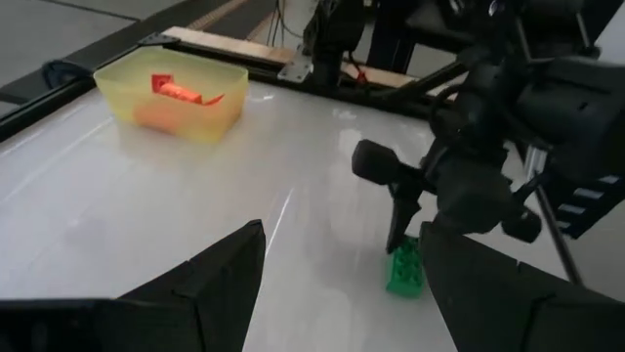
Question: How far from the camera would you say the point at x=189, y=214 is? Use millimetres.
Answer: 362mm

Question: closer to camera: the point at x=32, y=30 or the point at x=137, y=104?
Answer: the point at x=137, y=104

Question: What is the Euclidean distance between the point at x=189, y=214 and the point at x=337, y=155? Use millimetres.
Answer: 221mm

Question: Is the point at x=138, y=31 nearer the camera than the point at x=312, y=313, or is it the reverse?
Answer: the point at x=312, y=313

